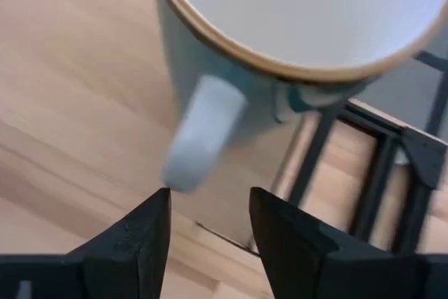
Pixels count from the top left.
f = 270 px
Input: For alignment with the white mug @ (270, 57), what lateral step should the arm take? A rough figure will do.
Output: right 12 mm
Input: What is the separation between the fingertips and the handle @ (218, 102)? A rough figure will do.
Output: 41 mm
